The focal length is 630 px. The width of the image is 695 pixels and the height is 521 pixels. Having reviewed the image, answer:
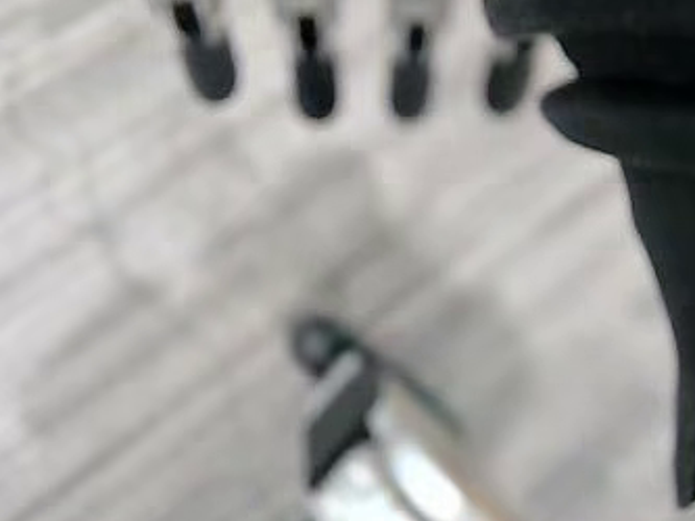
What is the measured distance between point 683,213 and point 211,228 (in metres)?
0.56

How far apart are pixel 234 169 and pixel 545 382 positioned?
1.194ft

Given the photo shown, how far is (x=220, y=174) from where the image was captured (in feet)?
1.99

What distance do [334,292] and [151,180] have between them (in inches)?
8.14

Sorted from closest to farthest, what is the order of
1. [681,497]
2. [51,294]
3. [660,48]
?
[660,48], [681,497], [51,294]

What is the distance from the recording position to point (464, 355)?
2.009 ft

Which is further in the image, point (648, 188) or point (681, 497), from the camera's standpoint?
point (681, 497)

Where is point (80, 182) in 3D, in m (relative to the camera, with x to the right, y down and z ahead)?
(-0.253, -0.074, 0.590)

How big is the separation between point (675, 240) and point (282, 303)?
0.54 metres

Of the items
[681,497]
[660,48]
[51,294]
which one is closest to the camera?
[660,48]

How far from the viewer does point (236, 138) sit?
610 millimetres

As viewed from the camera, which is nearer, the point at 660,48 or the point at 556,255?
the point at 660,48

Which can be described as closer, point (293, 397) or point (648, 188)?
point (648, 188)

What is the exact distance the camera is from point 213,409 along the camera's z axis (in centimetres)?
58.5

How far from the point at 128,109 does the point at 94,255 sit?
14.4 cm

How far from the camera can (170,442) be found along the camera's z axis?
57.7 centimetres

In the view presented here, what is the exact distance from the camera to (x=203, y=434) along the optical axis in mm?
581

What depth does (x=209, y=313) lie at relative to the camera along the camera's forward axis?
0.59 meters

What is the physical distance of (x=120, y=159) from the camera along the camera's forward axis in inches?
23.46

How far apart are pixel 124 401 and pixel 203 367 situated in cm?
7.6

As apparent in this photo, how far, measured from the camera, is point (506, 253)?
62.7 centimetres

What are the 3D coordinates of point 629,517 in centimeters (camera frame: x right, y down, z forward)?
(26.4, 24.1, 60.9)

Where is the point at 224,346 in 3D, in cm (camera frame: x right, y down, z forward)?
(-11.6, 8.1, 59.2)
